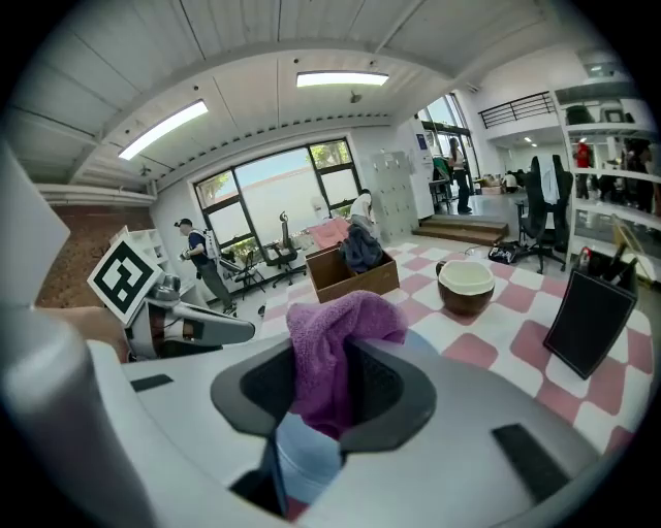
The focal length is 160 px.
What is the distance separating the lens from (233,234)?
304.5cm

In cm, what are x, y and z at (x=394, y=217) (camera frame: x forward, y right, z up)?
(293.0, 133.0, 87.1)

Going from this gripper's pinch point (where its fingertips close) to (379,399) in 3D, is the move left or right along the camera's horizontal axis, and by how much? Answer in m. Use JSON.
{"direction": "right", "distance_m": 0.035}

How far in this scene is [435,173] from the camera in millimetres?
3278

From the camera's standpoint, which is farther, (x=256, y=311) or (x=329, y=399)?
(x=256, y=311)

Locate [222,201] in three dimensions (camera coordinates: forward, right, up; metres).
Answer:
(2.833, -2.225, 1.249)

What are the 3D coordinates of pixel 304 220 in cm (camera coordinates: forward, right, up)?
(326.2, -50.3, 86.4)

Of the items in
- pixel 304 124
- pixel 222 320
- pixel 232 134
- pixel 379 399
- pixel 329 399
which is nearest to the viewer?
pixel 379 399

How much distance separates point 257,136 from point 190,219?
2.141m

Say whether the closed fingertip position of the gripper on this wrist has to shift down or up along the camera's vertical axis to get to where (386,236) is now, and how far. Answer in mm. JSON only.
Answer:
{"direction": "up", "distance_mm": 533}

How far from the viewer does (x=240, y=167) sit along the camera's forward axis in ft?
9.012

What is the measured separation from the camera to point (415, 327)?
23.1 cm

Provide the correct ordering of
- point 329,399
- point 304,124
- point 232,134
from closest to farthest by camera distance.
1. point 329,399
2. point 232,134
3. point 304,124

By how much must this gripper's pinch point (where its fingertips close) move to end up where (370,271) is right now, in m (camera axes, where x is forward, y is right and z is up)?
(0.223, 0.099, 0.029)

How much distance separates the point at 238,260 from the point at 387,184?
3.507m

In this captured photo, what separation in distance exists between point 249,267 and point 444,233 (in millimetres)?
3779

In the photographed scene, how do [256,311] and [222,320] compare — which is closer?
[222,320]

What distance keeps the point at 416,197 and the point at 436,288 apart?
11.486ft

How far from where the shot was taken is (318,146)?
299.5 centimetres

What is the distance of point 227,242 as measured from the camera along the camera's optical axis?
304.4 centimetres

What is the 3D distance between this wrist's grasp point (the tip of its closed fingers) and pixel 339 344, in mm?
20

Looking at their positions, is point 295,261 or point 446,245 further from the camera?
point 295,261

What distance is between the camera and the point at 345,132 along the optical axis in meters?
2.808

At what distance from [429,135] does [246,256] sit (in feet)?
18.538

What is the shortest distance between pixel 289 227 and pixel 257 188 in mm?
1079

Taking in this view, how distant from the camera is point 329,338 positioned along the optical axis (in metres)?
0.093

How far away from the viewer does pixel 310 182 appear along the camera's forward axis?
3.137m
